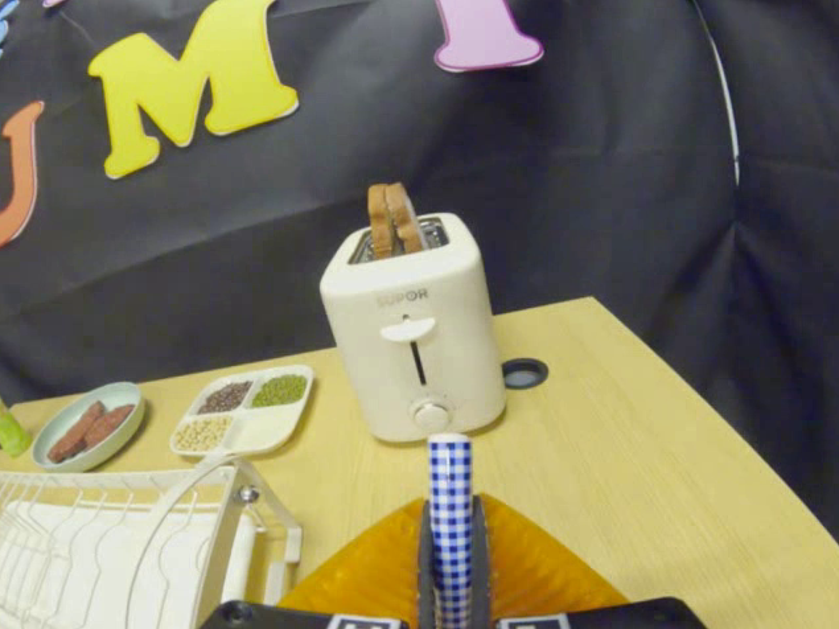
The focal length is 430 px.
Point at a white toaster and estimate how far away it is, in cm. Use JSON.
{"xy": [404, 300], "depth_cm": 27.9}
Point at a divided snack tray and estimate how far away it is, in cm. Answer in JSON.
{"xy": [227, 426], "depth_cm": 39.2}
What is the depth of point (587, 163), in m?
0.58
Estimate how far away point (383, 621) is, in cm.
6.6
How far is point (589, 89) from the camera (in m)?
0.52
